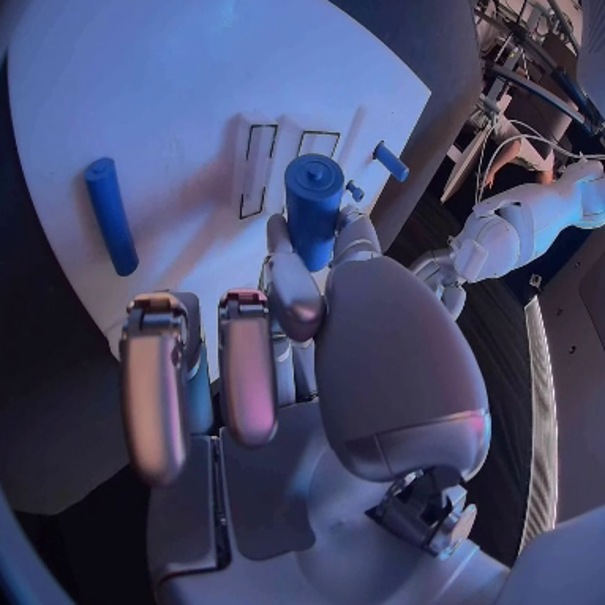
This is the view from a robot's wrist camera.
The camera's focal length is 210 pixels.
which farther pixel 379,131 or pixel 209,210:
pixel 379,131
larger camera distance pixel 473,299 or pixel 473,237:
pixel 473,299
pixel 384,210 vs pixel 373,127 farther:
pixel 384,210
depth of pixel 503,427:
98 centimeters
